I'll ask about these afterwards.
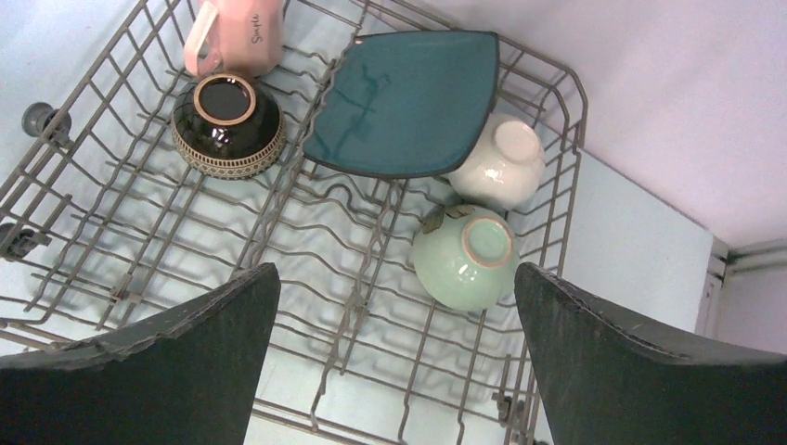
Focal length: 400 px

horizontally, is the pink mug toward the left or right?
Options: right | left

left

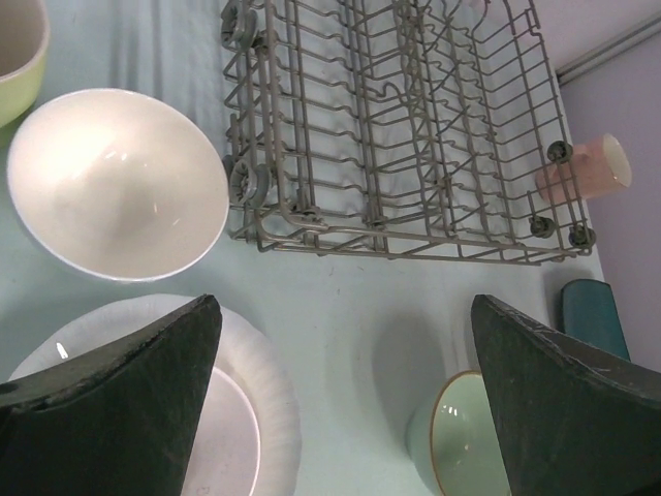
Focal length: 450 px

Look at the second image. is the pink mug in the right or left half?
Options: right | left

right

